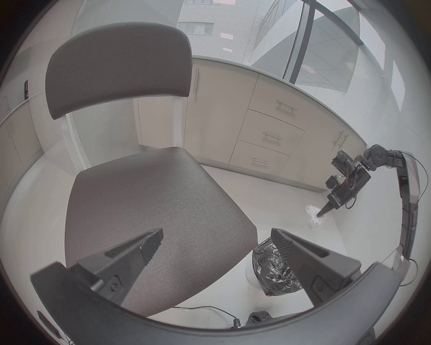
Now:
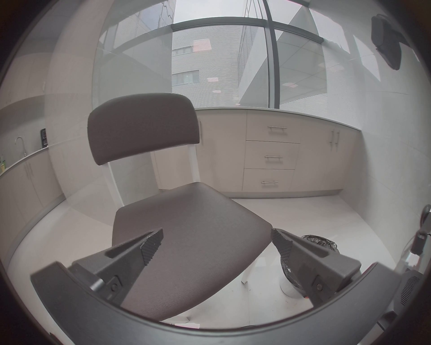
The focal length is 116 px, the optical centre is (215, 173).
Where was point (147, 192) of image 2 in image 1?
[125, 147]
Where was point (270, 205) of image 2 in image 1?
[254, 184]
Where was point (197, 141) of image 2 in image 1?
[186, 94]
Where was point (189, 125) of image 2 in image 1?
[179, 70]
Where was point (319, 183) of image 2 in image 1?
[308, 177]
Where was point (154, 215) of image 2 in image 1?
[113, 188]
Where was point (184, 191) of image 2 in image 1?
[158, 156]
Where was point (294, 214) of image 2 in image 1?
[275, 200]
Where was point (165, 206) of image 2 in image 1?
[129, 176]
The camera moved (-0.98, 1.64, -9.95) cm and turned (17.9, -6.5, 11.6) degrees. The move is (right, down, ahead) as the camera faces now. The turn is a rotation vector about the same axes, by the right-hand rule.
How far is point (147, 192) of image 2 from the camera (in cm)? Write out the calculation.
In image 1: (125, 147)
Lens distortion: too large to triangulate
Estimated depth ~ 89.2 cm
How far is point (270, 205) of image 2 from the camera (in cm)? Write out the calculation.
In image 1: (254, 184)
Lens distortion: too large to triangulate
Estimated depth ~ 98.4 cm
